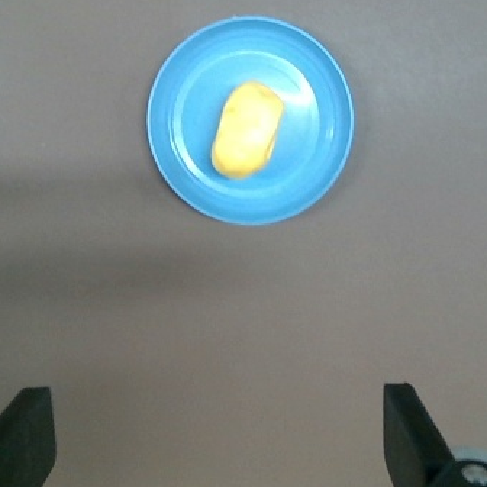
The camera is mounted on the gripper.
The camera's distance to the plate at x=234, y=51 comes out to 54.4 cm.
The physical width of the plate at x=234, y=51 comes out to 19.7 cm.
